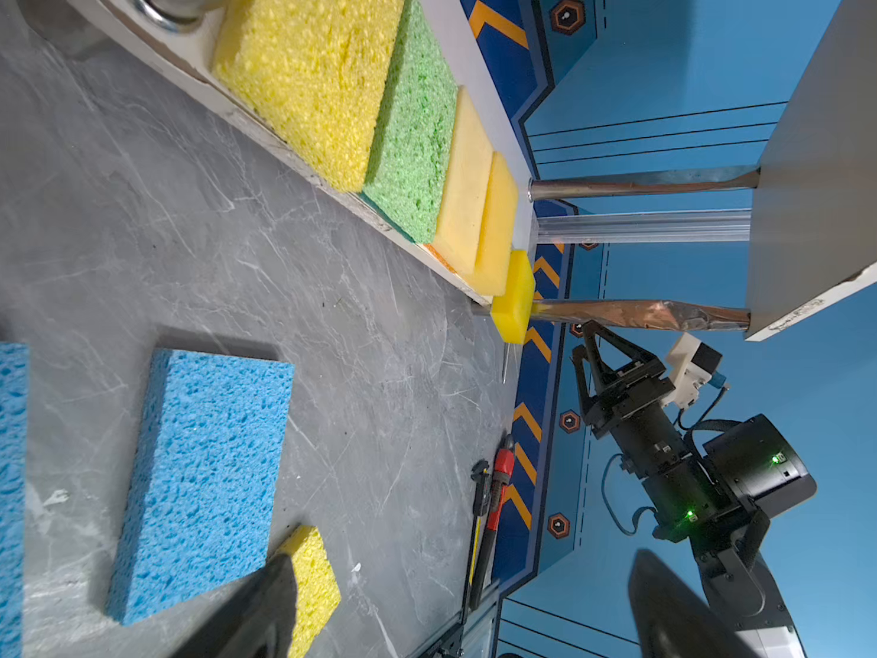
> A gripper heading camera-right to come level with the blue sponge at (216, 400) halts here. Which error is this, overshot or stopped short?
overshot
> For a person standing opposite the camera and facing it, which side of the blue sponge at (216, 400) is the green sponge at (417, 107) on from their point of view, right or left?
left
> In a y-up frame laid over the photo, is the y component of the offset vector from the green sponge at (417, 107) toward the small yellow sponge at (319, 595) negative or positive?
negative
